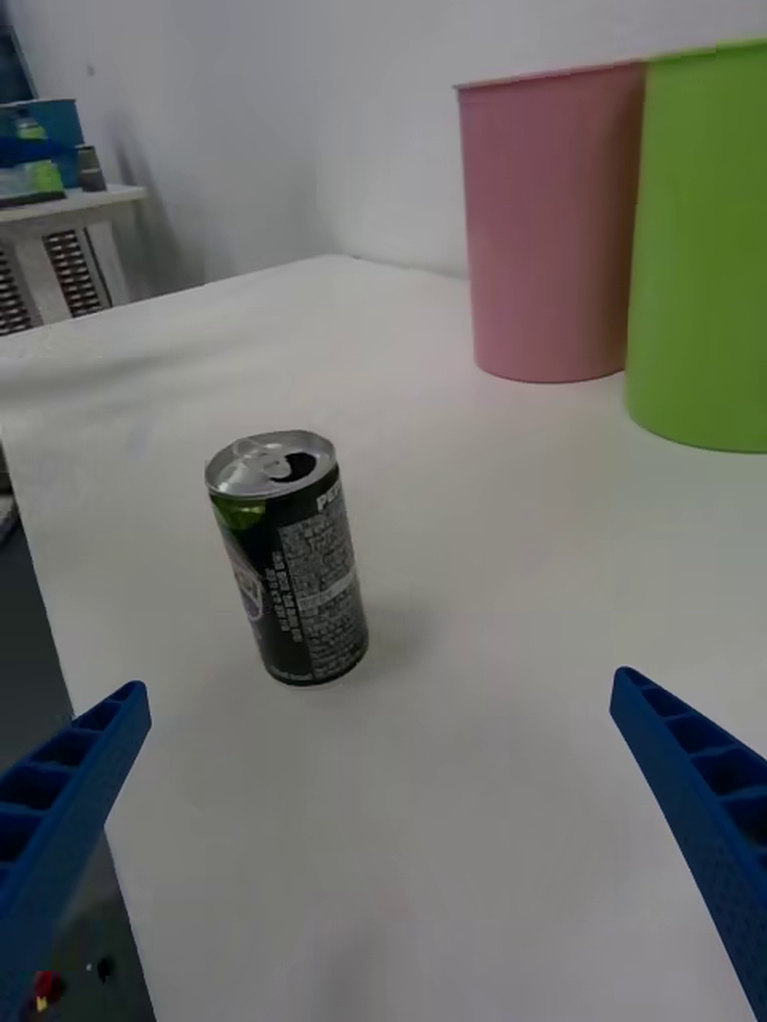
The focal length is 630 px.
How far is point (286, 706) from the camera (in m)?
0.28
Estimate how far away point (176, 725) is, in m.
0.27
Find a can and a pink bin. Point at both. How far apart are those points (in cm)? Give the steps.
Can: at (283, 522), depth ≈ 23.1 cm
Pink bin: at (550, 186), depth ≈ 45.7 cm
Gap in the image plane ≈ 29.3 cm
Depth gap = 45.7 - 23.1 = 22.6 cm
Straight-line distance = √(gap in the image plane² + depth gap²) = √(29.3² + 22.6²) = 37.0 cm
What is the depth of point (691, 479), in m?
0.39
